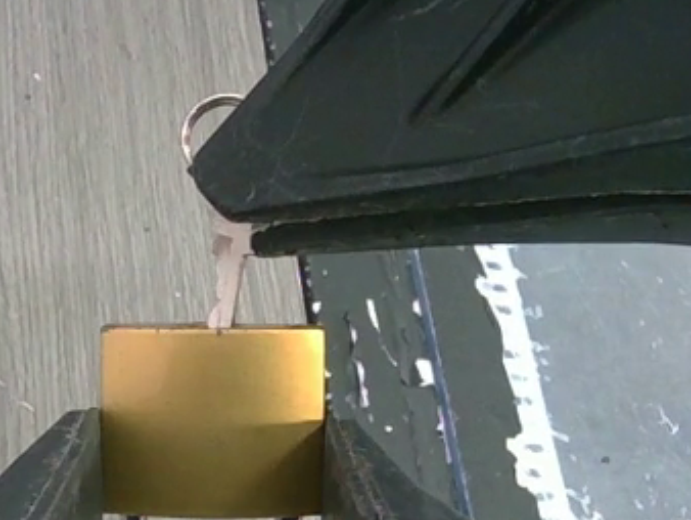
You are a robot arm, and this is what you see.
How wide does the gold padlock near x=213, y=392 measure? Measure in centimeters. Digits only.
3.5

